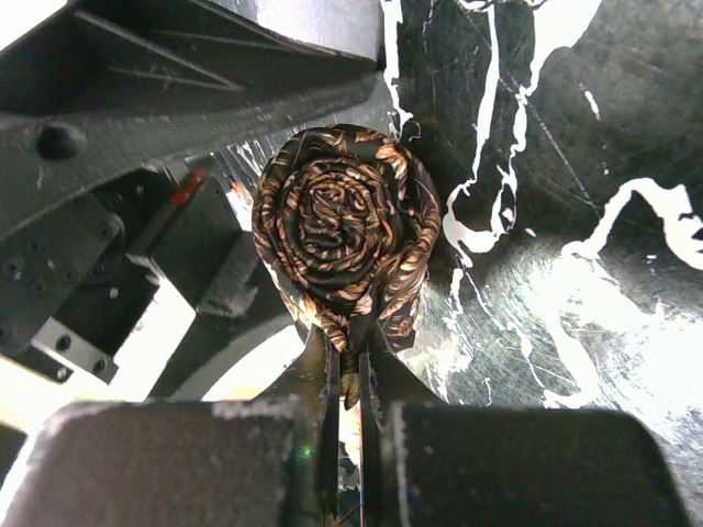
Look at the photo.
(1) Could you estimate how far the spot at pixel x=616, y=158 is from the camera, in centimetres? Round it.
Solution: 7 cm.
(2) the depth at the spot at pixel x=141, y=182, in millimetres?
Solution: 165 mm.
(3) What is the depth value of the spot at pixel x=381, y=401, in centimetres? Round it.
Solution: 8 cm.
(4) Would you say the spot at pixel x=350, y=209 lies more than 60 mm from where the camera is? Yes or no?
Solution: Yes.
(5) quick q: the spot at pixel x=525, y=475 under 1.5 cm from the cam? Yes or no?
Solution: No.
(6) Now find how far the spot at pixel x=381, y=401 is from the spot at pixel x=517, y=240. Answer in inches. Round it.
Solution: 2 in.
